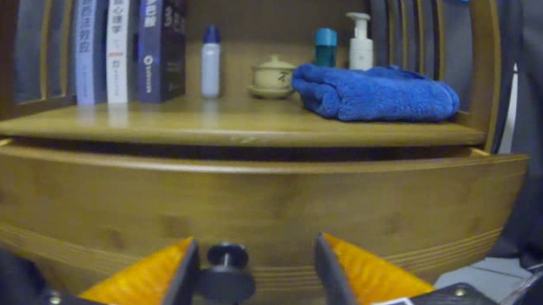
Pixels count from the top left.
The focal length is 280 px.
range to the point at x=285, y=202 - 14.9 centimeters
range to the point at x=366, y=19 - 45.0 centimeters
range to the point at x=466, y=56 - 61.0 centimeters
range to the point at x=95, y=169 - 14.0 centimeters
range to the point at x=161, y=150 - 22.2 centimeters
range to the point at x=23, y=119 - 23.1 centimeters
